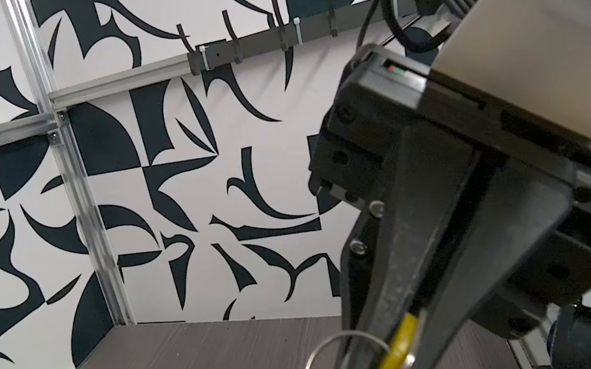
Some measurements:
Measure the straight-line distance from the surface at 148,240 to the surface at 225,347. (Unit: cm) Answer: Looks like 28.0 cm.
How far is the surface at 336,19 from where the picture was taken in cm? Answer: 64.7 cm.
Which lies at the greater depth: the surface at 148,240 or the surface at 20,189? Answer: The surface at 148,240, by depth.
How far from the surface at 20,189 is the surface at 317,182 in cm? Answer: Somewhere around 71.4 cm.
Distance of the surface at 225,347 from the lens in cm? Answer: It's about 69.3 cm away.
